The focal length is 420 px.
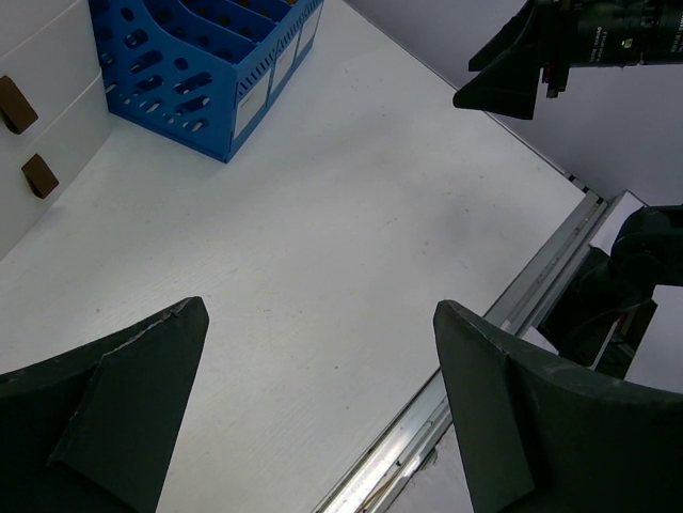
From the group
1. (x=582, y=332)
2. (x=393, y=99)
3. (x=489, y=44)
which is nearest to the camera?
(x=489, y=44)

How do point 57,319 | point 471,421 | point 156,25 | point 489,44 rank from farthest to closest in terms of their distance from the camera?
point 489,44 > point 156,25 > point 57,319 > point 471,421

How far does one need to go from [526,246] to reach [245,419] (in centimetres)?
42.7

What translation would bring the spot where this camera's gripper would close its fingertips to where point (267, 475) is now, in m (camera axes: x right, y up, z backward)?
(-0.047, -0.154, -0.183)

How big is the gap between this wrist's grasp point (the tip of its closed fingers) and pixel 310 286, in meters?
0.288

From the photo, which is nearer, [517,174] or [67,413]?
[67,413]

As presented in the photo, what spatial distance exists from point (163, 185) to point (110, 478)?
0.410 m

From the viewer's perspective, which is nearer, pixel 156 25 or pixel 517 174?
pixel 156 25

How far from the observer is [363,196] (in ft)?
1.741

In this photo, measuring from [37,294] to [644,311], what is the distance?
711 mm

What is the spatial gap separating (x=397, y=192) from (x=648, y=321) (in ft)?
1.242

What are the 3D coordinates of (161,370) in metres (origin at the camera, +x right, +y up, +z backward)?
(-0.047, -0.030, -0.114)

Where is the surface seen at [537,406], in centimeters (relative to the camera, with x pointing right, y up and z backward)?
(3.6, -2.6, -7.3)

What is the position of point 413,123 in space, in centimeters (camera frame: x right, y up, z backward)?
(12.4, 21.2, -64.6)

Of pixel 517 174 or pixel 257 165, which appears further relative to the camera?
pixel 517 174

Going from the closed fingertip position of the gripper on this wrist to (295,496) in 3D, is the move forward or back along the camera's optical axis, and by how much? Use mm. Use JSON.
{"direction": "forward", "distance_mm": 180}

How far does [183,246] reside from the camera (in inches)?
16.57

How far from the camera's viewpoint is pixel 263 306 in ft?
1.347

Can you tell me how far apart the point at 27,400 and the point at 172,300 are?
0.338m

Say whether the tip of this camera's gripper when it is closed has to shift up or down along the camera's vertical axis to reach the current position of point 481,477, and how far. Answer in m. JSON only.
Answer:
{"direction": "down", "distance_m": 0.036}

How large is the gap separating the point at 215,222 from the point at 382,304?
199 mm

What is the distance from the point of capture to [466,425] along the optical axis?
0.113 m

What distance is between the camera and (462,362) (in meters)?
0.117

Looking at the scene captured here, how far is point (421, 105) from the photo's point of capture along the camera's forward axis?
680mm

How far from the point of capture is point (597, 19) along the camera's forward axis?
13.43 inches

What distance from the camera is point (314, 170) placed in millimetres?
531

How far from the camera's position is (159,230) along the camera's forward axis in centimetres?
42.3
